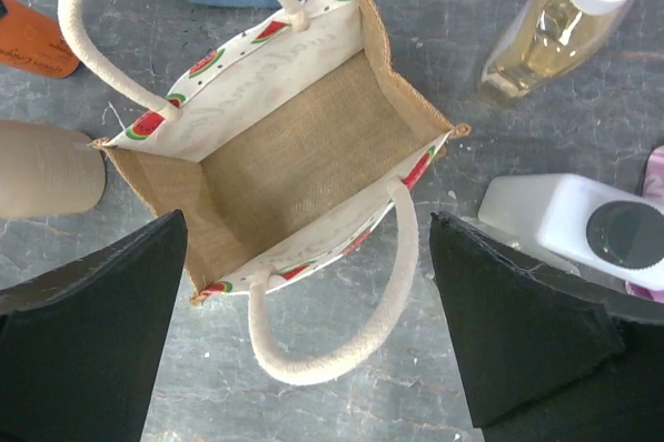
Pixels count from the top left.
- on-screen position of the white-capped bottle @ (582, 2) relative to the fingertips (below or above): above
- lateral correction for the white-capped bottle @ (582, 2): right
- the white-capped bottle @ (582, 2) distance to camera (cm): 23.6
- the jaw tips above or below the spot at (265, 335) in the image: above
